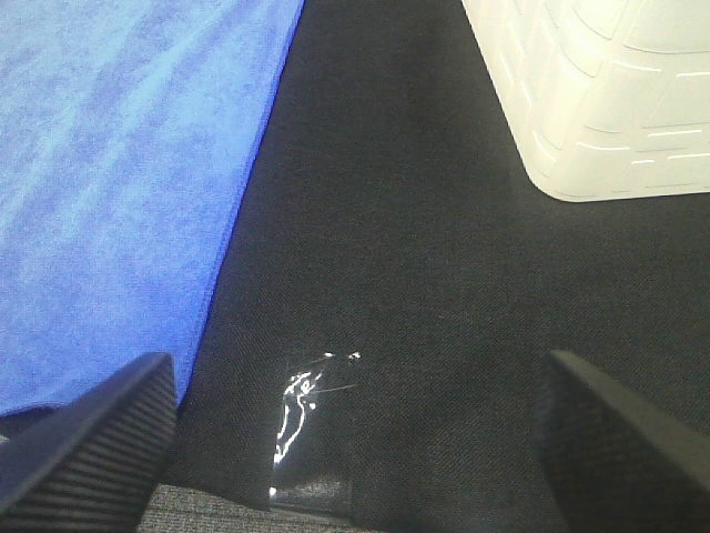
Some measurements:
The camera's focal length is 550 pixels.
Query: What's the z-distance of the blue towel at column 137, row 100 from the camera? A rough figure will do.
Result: around 49 centimetres
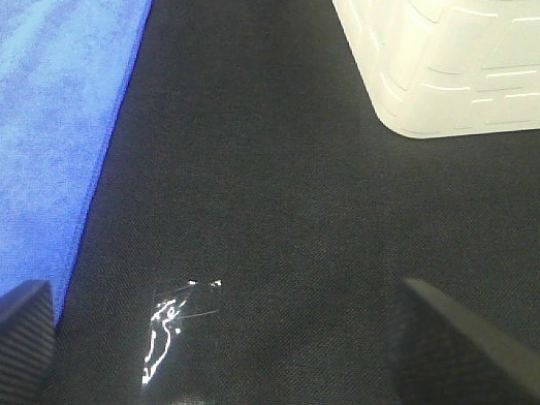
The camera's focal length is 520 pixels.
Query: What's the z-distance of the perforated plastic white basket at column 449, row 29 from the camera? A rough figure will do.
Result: around 33 centimetres
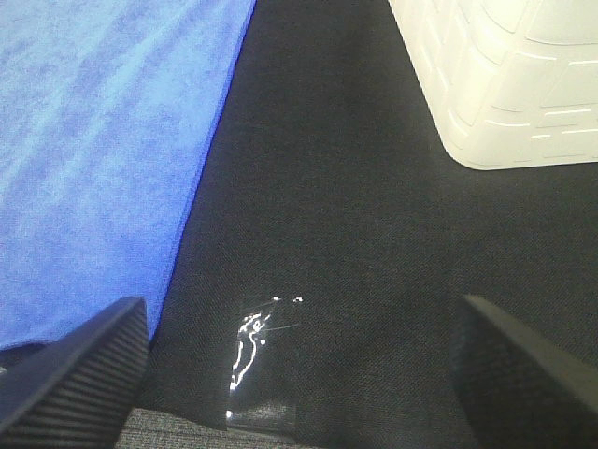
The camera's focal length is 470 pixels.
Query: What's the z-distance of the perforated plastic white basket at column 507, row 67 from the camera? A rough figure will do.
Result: around 33 centimetres
